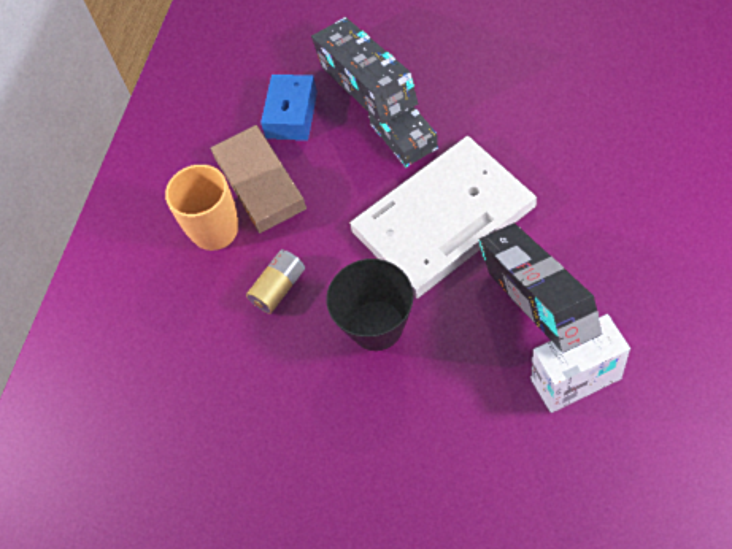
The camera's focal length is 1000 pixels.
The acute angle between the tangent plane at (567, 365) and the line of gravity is 89 degrees.
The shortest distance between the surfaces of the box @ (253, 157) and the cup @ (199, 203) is 1.1 centimeters.
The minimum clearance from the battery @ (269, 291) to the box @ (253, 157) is 4.5 centimeters.
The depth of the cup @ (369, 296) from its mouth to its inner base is 6.4 centimeters.
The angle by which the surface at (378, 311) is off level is 0 degrees.
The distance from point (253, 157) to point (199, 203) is 8.1 centimeters.
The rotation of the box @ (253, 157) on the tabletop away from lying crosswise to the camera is 61 degrees.
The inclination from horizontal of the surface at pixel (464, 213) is 1 degree.
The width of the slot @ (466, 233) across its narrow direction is 1.4 centimeters.
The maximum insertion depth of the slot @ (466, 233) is 1.1 centimeters.
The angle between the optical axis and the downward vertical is 29 degrees.
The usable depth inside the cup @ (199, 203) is 7.4 centimeters.
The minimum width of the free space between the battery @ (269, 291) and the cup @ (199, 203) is 6.1 centimeters.
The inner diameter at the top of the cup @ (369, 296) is 8.4 centimeters.
